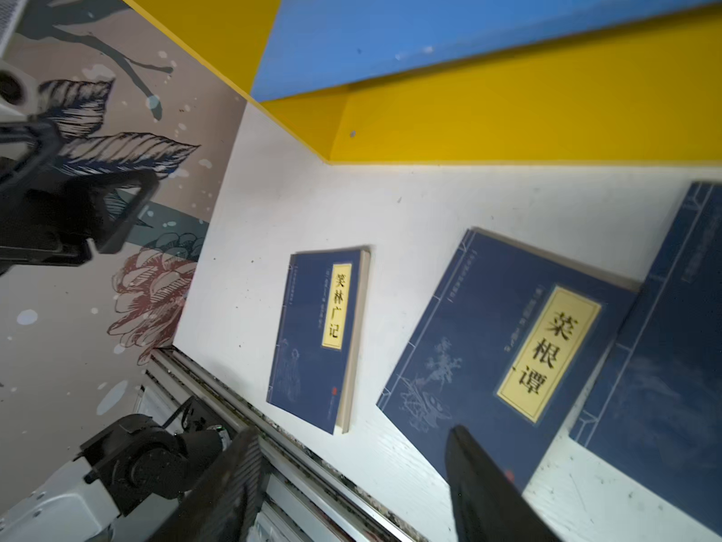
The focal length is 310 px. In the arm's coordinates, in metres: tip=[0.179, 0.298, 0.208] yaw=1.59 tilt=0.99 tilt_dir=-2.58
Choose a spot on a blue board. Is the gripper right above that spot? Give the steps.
Blue board: at (339, 42)
Where the gripper would land: (502, 400)
Error right in the picture ≈ -0.053 m
Error up in the picture ≈ 0.261 m
Picture right, in the arm's axes = (cos(yaw), sin(yaw)) = (cos(1.59), sin(1.59)) = (-0.019, 1.000)
Picture up, in the arm's axes = (-sin(yaw), cos(yaw)) = (-1.000, -0.019)
Move = error right × picture right + error up × picture up = -0.053 × (-0.019, 1.000) + 0.261 × (-1.000, -0.019) = (-0.260, -0.058) m
Goal = tip + move = (0.179, 0.298) + (-0.260, -0.058) = (-0.081, 0.240) m
Distance to move = √((-0.260)² + (-0.058)²) = 0.266 m
Lined up (within 0.02 m)? 0.266 ≥ 0.02, so no
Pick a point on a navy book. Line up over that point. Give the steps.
Navy book: at (685, 414)
Where the gripper would land: (502, 400)
Error right in the picture ≈ 0.101 m
Error up in the picture ≈ -0.004 m
Picture right, in the arm's axes = (cos(yaw), sin(yaw)) = (cos(1.59), sin(1.59)) = (-0.019, 1.000)
Picture up, in the arm's axes = (-sin(yaw), cos(yaw)) = (-1.000, -0.019)
Move = error right × picture right + error up × picture up = 0.101 × (-0.019, 1.000) + (-0.004) × (-1.000, -0.019) = (0.002, 0.101) m
Goal = tip + move = (0.179, 0.298) + (0.002, 0.101) = (0.181, 0.399) m
Distance to move = √(0.002² + 0.101²) = 0.101 m
Lined up to begin with (within 0.02 m)? 0.101 ≥ 0.02, so no
